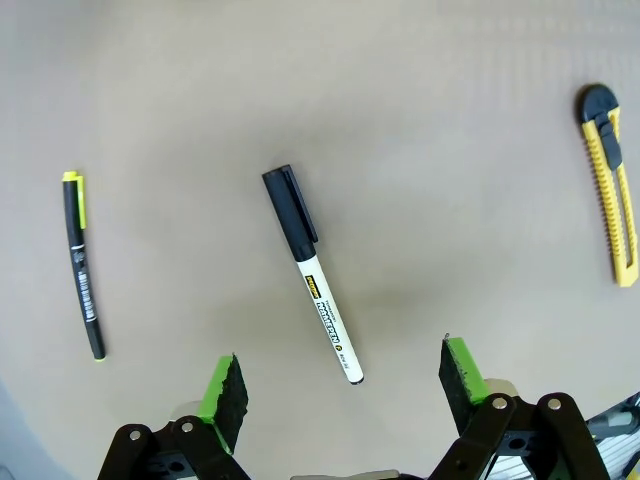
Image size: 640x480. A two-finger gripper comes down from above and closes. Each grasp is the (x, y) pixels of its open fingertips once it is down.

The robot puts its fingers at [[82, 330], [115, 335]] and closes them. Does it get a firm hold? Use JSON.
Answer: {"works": false, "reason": "off_balance"}

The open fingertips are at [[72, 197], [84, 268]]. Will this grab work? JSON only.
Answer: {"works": false, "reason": "too_narrow"}

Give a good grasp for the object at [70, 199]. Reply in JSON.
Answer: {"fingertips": [[67, 269], [100, 272]]}

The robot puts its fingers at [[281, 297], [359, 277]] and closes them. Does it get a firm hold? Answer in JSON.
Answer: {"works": true}

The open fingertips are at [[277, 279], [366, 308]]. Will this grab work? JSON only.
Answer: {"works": false, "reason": "slips"}

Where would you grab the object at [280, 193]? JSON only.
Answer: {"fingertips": [[292, 295], [347, 277]]}

